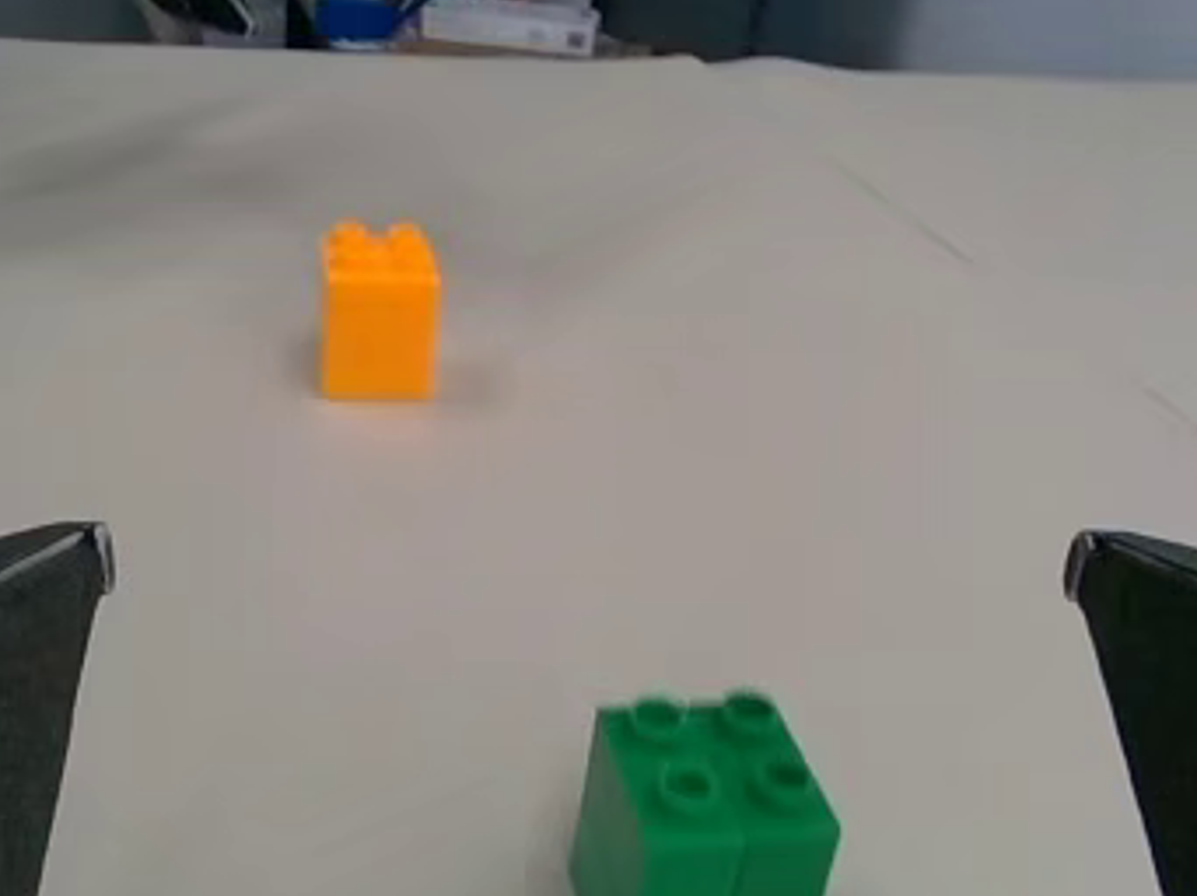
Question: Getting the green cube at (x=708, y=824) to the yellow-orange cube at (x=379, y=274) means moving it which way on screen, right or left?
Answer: left

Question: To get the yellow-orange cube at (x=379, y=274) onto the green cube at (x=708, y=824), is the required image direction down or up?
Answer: down

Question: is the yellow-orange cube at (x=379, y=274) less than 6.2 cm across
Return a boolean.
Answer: True

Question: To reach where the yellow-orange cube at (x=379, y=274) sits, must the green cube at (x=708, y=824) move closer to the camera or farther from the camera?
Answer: farther

